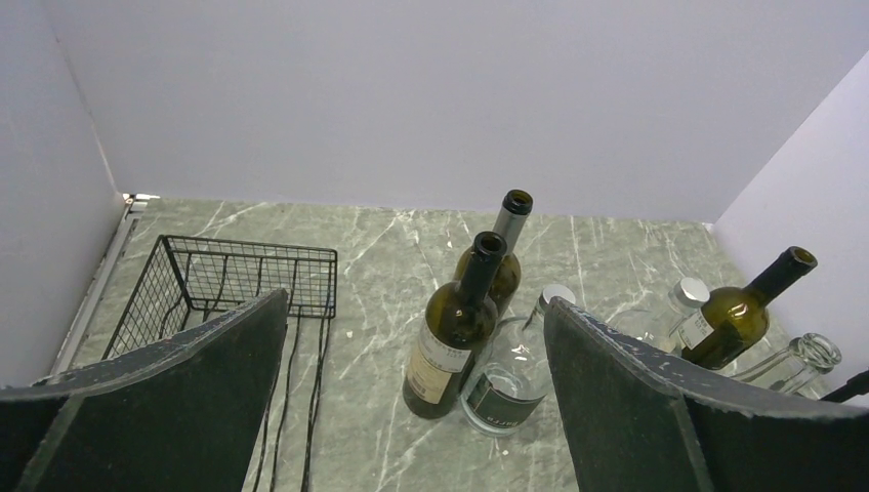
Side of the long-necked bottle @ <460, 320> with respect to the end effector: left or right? right
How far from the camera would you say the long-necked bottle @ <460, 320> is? 42.8 centimetres
